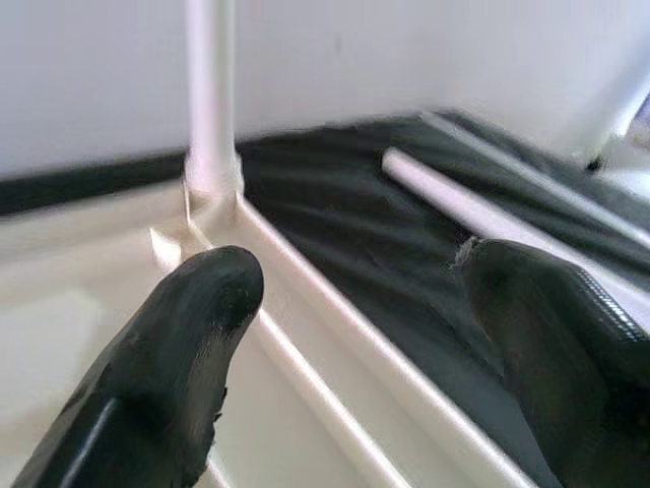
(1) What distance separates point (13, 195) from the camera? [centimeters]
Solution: The depth is 37.9 cm.
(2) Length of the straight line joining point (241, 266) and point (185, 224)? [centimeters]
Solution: 26.8 cm or so.
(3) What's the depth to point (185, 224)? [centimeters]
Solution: Somewhere near 33.6 cm.
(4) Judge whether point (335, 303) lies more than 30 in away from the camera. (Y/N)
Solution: N
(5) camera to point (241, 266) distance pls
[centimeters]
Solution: Roughly 8.8 cm.
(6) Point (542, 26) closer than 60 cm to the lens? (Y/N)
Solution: N
